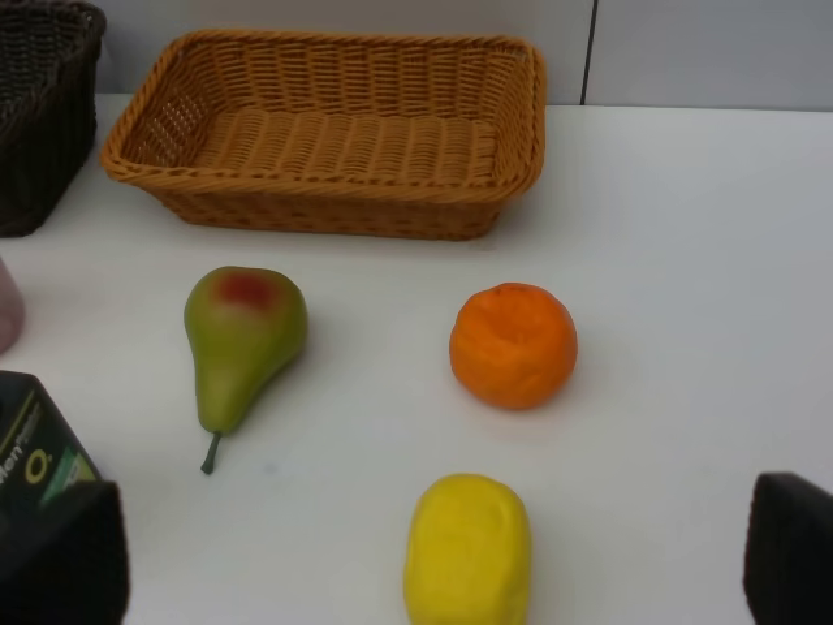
In a frame centered on the orange at column 513, row 348 with image x pointing right, is the x coordinate of the pear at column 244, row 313 negative or positive?

Negative.

Moving sideways, through which edge could the pear leave the frame after the shorter trip: right or left?

Left.

After the wrist spins the camera half a turn around its viewing axis, where would the bottle at column 9, row 296 be relative to the orange at column 513, row 348: right or left?

Right.

Suppose the tan basket at column 264, row 130 exactly fills one box and the orange at column 513, row 348 exactly fills another. Which box holds the orange at column 513, row 348, the smaller box or the bigger box?

The smaller box.

If only the left half of the picture were kept, would the part of the tan basket at column 264, row 130 be cropped out?

No.

